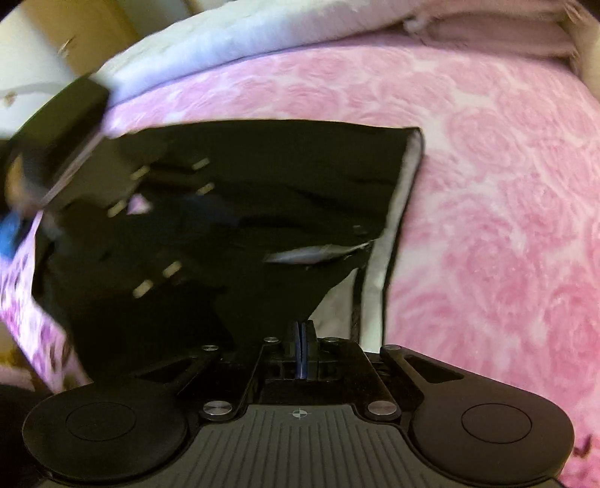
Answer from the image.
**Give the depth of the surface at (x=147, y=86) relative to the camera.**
It's roughly 699 mm from the lens.

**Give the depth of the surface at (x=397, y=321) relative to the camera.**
It's roughly 230 mm from the lens.

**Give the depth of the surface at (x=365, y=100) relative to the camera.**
It's roughly 381 mm from the lens.

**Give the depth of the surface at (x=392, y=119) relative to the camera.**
It's roughly 345 mm from the lens.

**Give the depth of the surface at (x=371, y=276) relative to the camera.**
It's roughly 252 mm from the lens.

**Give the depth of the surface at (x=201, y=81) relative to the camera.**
It's roughly 593 mm from the lens.

